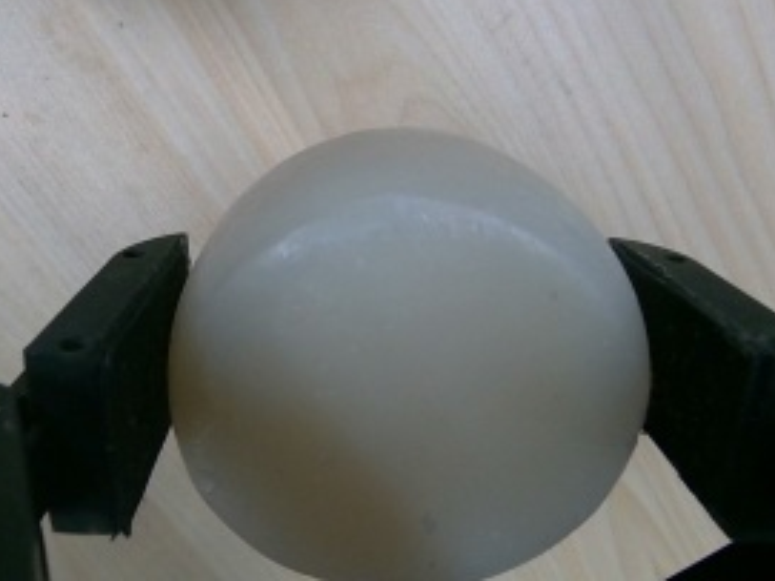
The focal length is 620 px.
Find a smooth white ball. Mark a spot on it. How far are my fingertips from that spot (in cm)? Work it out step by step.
Where the fingertips would meet: pixel (388, 273), depth ≈ 11.2 cm
Smooth white ball: pixel (410, 342), depth ≈ 7.5 cm
Ahead = object depth − fingertip depth = 7.5 − 11.2 = -3.7 cm
Right of the fingertips ≈ 0.0 cm
Down from the fingertips ≈ 0.6 cm
Total distance = √(ahead² + right² + down²) = √((-3.7)² + 0.0² + 0.6²) = 3.7 cm
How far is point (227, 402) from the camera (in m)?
0.08
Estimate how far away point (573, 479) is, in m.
0.08
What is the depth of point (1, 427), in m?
0.06
